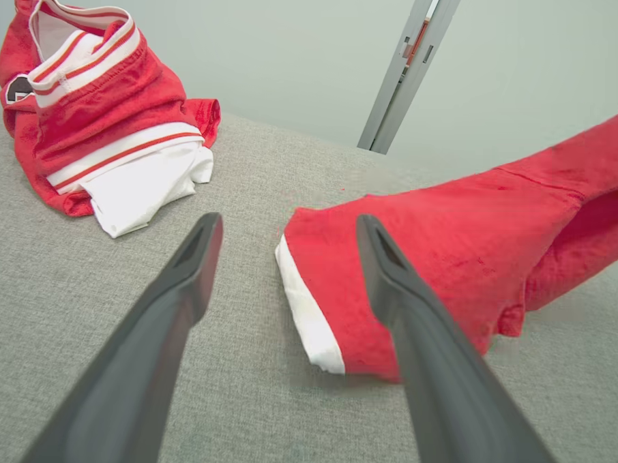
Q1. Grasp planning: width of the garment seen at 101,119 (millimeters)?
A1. roughly 133 mm

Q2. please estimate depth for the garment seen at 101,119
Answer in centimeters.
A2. roughly 23.7 cm

